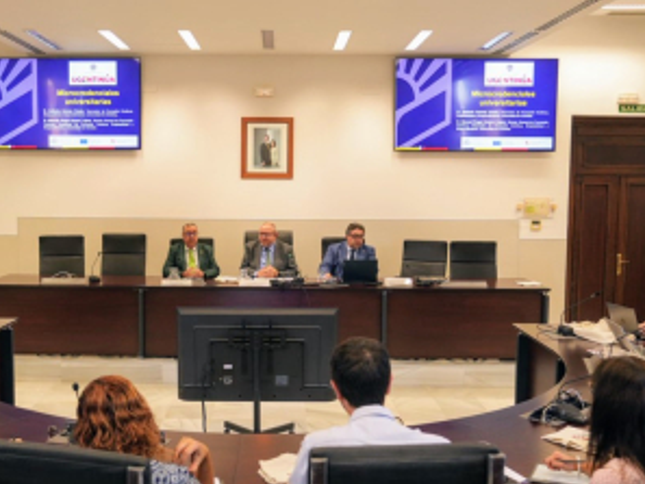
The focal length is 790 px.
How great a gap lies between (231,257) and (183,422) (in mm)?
3583

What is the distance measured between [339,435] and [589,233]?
7453 millimetres

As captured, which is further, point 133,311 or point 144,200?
point 144,200

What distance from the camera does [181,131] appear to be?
27.9 ft

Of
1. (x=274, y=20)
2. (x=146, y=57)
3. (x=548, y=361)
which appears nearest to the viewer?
(x=548, y=361)

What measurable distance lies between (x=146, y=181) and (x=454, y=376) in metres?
3.97

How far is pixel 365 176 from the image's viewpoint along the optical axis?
341 inches

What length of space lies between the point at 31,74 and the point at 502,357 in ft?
18.1

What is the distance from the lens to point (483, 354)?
6.85m

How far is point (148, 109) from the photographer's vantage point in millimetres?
8479

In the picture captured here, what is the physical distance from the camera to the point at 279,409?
5.63 meters

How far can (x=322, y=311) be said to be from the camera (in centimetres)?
348

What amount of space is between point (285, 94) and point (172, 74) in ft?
4.04

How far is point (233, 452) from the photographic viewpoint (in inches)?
106

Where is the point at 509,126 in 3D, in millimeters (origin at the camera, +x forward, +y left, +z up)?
(8516, -1931, 1197)

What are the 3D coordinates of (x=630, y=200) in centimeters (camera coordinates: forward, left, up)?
(896, -333, 44)

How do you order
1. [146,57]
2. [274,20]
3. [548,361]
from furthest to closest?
1. [146,57]
2. [274,20]
3. [548,361]

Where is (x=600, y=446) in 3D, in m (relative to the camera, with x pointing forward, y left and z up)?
(2.22, -0.75, -0.56)

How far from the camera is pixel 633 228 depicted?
8980 mm

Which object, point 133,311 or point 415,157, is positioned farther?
point 415,157

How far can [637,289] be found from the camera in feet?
29.7

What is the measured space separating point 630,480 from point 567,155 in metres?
7.01

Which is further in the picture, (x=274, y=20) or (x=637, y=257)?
(x=637, y=257)
